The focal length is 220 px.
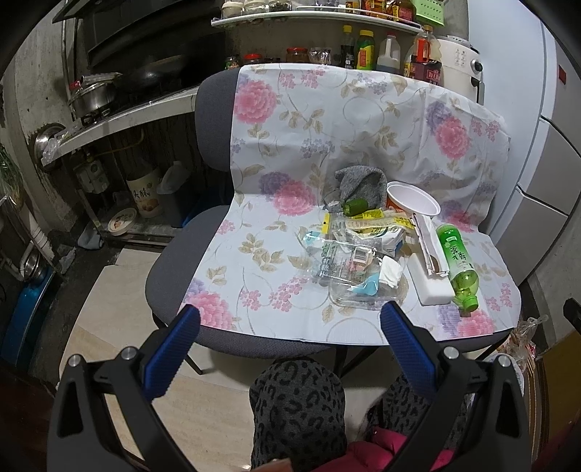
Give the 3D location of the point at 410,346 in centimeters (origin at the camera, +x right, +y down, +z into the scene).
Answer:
(5.0, 4.3, 7.7)

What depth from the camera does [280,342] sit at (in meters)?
0.311

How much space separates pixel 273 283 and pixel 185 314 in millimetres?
294

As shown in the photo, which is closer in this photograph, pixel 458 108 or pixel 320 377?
pixel 320 377

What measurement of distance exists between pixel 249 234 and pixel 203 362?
1.877ft

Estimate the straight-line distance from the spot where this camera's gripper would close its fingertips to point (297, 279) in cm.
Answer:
26.0

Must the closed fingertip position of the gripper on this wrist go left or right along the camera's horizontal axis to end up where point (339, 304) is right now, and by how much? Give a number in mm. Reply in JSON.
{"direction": "right", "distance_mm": 80}

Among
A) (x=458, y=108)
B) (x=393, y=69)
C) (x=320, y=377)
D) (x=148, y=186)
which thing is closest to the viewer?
(x=320, y=377)

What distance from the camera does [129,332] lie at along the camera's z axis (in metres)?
0.748

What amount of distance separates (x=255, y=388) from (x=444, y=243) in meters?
0.469

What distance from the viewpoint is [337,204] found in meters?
0.545

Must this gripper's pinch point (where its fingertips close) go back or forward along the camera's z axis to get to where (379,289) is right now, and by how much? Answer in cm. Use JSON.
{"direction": "forward", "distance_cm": 19.3}

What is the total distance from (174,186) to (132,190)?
0.348 metres

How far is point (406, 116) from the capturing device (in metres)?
0.402

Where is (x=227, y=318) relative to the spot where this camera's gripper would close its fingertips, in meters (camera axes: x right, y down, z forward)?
(-0.101, 0.084, 0.207)

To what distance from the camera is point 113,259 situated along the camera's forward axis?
1.032 metres

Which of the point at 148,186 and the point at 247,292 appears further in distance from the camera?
the point at 148,186

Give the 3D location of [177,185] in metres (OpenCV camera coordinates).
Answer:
(-0.512, -0.271, 0.899)

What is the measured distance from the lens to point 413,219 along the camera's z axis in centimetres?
37.2

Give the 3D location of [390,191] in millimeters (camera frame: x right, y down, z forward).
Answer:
(246, -131, 496)

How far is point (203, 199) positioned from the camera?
1.054 meters

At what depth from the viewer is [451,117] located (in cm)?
38.1

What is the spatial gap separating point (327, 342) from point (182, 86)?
1077 millimetres

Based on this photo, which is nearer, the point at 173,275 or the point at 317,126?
the point at 173,275

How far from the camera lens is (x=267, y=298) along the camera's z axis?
0.364 m

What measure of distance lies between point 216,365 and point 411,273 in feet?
2.364

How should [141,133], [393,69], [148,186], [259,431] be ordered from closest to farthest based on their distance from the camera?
1. [259,431]
2. [393,69]
3. [141,133]
4. [148,186]
